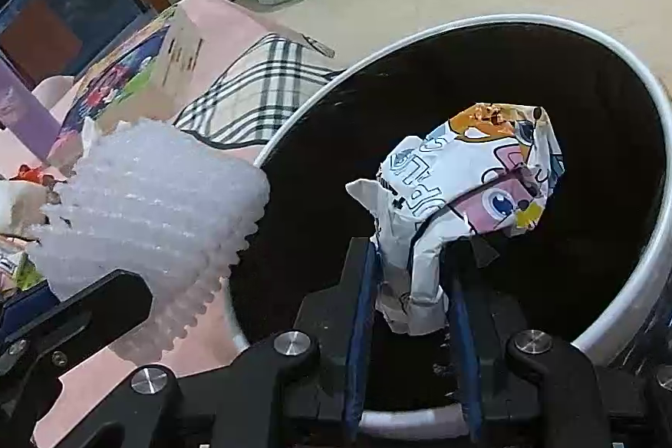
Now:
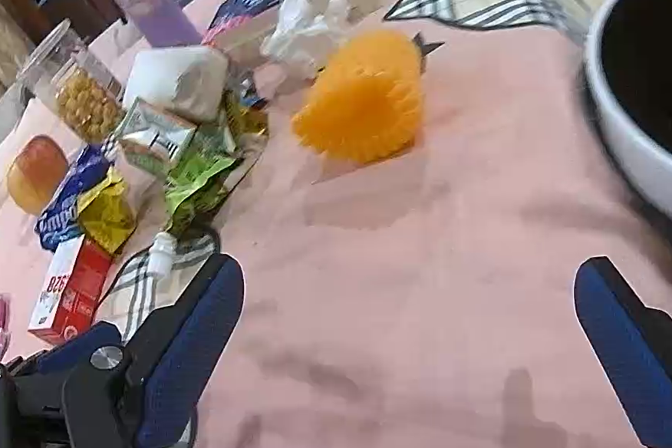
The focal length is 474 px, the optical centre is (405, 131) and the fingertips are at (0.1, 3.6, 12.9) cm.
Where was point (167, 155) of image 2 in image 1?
[10, 273]
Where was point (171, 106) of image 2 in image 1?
[8, 232]
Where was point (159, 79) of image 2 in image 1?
out of view
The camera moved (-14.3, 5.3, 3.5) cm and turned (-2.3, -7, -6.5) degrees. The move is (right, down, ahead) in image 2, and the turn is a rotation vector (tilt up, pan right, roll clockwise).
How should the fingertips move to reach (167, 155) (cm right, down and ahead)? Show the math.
In image 1: (10, 273)
Lens distortion: too large to triangulate
Depth ~ 27.9 cm
Right of the camera ~ -15.4 cm
Down from the camera ~ 1.6 cm
From the fingertips = (right, down, depth) - fingertips = (-15.4, 1.6, 27.9) - (0.1, 3.6, 12.9) = (-15.5, -2.0, 15.0) cm
Between the fingers? no
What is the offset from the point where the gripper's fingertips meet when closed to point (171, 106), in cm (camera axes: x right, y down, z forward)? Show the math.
In image 1: (8, 232)
Lens distortion: too large to triangulate
Depth ~ 29.2 cm
Right of the camera ~ -15.8 cm
Down from the camera ~ -1.7 cm
From the fingertips = (right, down, depth) - fingertips = (-15.8, -1.7, 29.2) - (0.1, 3.6, 12.9) = (-15.9, -5.3, 16.3) cm
Between the fingers? no
